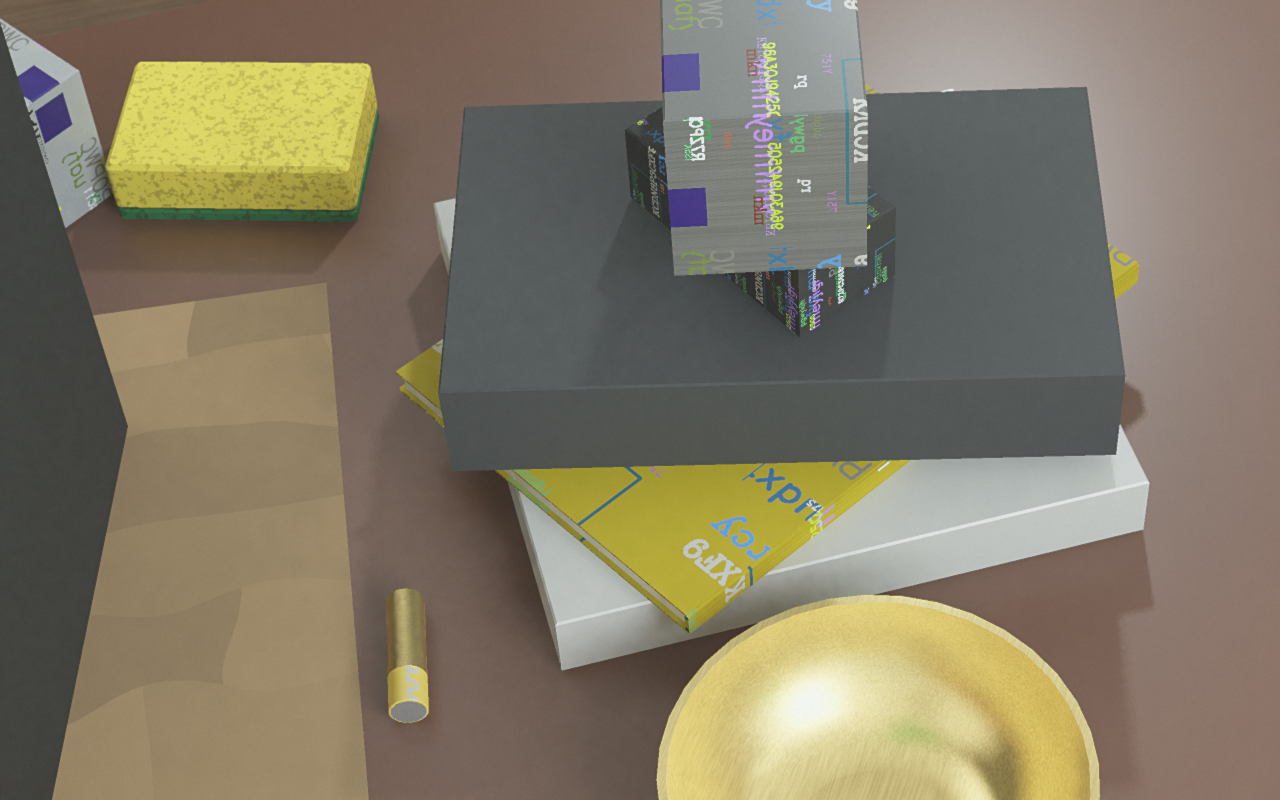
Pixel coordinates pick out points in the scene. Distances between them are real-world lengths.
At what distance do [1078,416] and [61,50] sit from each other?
517 millimetres

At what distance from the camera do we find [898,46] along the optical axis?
1.177 metres

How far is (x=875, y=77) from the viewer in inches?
45.86

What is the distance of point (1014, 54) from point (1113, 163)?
0.258 feet

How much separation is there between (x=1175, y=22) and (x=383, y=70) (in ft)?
1.147

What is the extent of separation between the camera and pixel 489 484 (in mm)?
1028

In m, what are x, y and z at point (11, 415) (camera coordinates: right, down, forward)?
(-0.212, 0.005, 0.905)

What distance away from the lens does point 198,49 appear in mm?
1204

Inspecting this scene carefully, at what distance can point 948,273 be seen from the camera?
0.970m

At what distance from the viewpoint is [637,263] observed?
38.69 inches

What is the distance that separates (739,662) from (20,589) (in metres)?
0.246

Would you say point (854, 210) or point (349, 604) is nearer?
point (854, 210)

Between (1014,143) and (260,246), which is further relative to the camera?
(260,246)

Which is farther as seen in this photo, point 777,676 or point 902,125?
point 902,125

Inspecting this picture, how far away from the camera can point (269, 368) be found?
1.074 m

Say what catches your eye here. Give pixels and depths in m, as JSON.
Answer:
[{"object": "box", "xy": [722, 371], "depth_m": 0.946}, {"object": "sponge", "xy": [244, 141], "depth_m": 1.117}]

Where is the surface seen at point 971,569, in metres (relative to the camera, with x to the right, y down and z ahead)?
(0.122, 0.062, 0.985)

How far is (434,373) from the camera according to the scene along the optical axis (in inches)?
39.92
